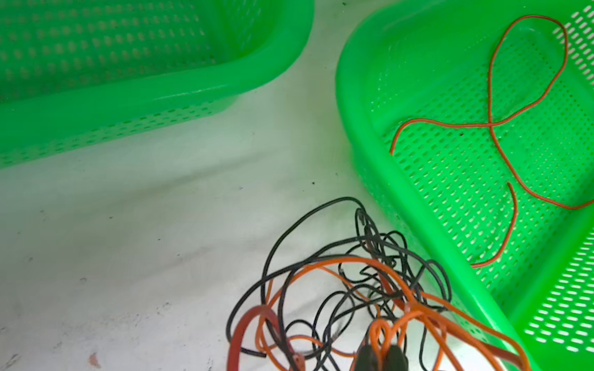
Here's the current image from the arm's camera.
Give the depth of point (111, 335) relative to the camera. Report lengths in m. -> Close to 0.227 meters.
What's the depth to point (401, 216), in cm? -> That's 17.6 centimeters.
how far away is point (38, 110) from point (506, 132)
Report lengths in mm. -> About 340 millimeters, straight-line.
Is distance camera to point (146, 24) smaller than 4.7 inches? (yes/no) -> no
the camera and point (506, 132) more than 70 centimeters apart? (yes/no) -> no
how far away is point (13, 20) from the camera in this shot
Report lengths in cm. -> The camera is 26.2 centimeters from point (13, 20).
